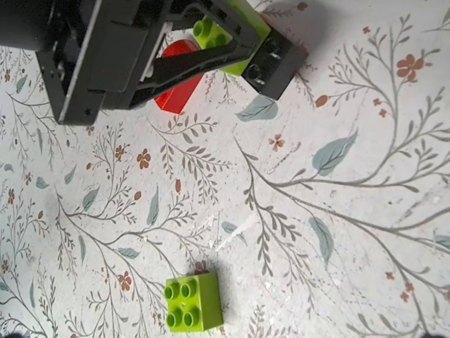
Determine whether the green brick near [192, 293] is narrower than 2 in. yep
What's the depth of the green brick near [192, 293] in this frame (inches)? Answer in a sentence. Relative to the camera, the green brick near [192, 293] sits at a depth of 10.1 in.
